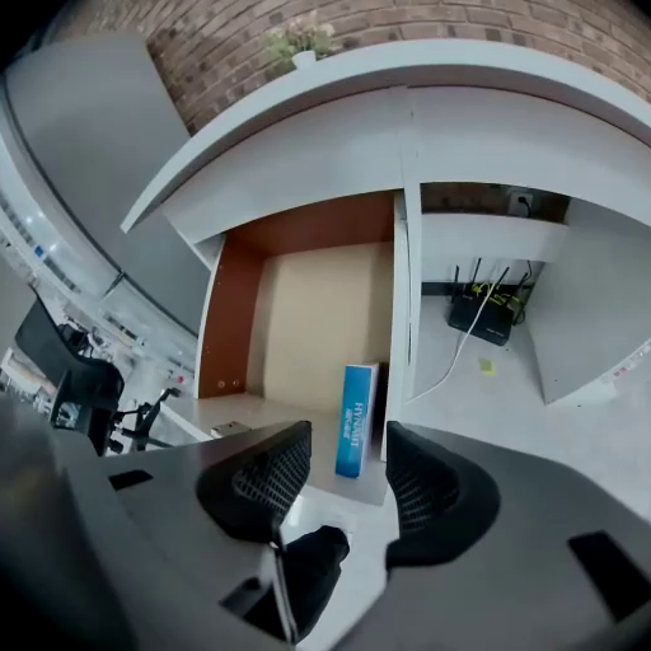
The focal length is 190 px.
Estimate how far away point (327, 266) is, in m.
0.34
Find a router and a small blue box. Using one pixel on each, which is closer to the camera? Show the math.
Router: at (490, 319), depth ≈ 74.3 cm
Small blue box: at (355, 421), depth ≈ 14.5 cm
Depths: 14.5 < 74.3
Closer to the camera: small blue box
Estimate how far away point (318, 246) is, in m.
0.34
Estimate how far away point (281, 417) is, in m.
0.26
